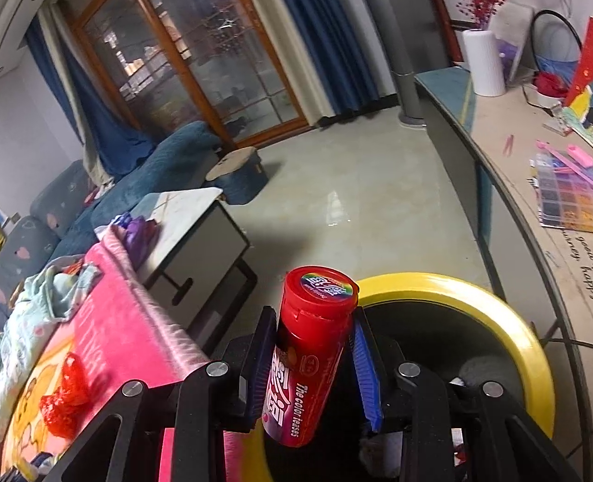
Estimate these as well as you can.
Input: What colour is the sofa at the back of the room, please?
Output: Blue
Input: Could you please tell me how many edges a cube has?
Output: Twelve edges
Input: At what distance from the camera does the red cylindrical plastic candy tube at (308, 358) appear? [inches] Tell me briefly.
Output: About 4.1 in.
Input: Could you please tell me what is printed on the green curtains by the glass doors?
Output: The curtains are blue and cream, not green.
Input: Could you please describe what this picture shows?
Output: A black gripper holds a red cylindrical container over an open bin in a living room with a sofa, tables and a large window or glass door.
